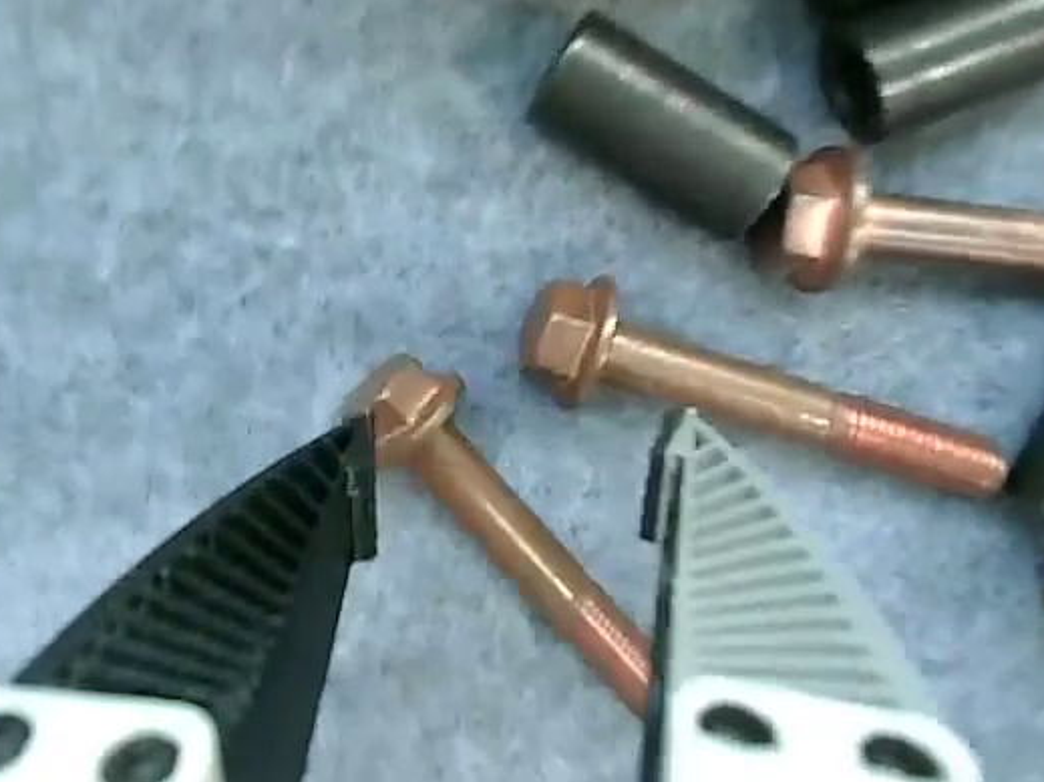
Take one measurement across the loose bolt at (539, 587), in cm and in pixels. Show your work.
Actual size ≈ 7.0 cm
Opposite edges: (377, 368), (630, 709)
Size in the image = √((630 − 377)² + (709 − 368)²) = 425 px
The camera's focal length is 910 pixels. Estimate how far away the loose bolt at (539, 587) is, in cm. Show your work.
Depth = focal length × actual size / size in the image = 910 × 7.0 / 425 = 15.0 cm
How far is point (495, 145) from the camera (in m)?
0.14
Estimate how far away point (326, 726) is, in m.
0.15
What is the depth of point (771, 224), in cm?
12.4
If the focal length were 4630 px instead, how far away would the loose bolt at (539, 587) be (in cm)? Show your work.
Depth = focal length × actual size / size in the image = 4630 × 7.0 / 425 = 76.3 cm
